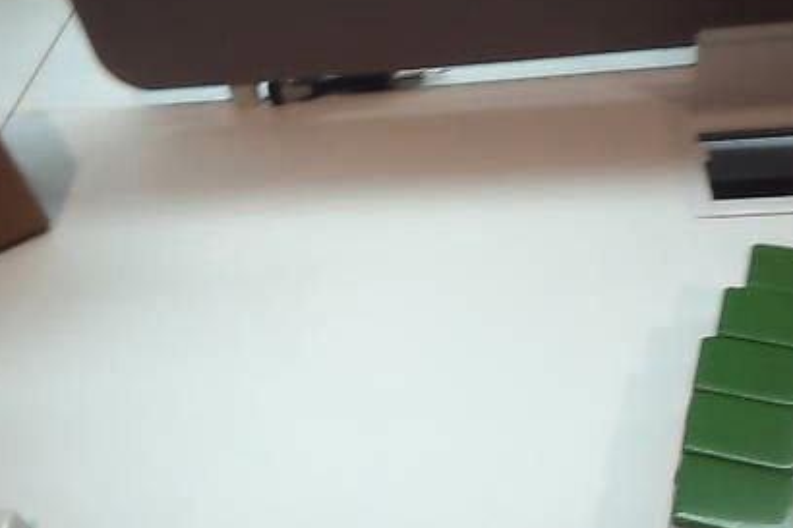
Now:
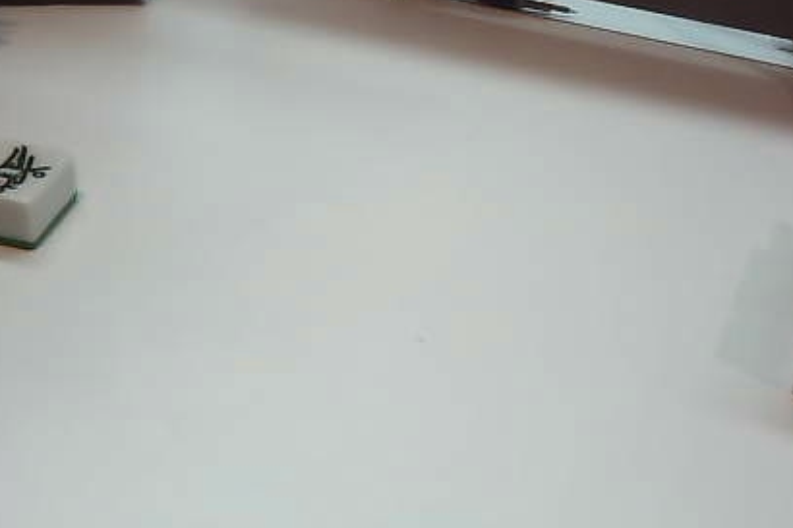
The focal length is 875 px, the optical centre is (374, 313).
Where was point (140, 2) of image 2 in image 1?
[45, 227]
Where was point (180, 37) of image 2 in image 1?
[88, 265]
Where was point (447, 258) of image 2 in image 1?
[350, 492]
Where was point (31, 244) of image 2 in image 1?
out of view
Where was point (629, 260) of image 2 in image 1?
[512, 435]
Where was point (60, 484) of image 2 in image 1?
out of view
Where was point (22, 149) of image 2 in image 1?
out of view
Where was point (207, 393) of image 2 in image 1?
out of view
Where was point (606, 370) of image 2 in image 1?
out of view
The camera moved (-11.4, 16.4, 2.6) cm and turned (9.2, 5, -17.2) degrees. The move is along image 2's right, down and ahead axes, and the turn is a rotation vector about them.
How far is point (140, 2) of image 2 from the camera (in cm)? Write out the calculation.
In image 1: (45, 227)
Lens distortion: small
With the camera's turn undone = (45, 227) rotated by (-9.2, -5, 17.2) degrees = (-19, 258)
Parallax in y = 258 - 2 = 256 px
Pixels from centre = 258 - 313 = -55 px
Depth = (focal length * move down - pixels from centre * move ahead) / parallax = (875 * 16.4 - (-55) * 2.6) / 256 = (14350 - (-143)) / 256 = 14493 / 256 = 56.6 cm
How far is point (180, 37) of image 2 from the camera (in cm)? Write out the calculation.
In image 1: (88, 265)
Lens distortion: small
With the camera's turn undone = (88, 265) rotated by (-9.2, -5, 17.2) degrees = (10, 308)
Parallax in y = 308 - 37 = 271 px
Pixels from centre = 308 - 313 = -5 px
Depth = (focal length * move down - pixels from centre * move ahead) / parallax = (875 * 16.4 - (-5) * 2.6) / 271 = (14350 - (-13)) / 271 = 14363 / 271 = 53.0 cm
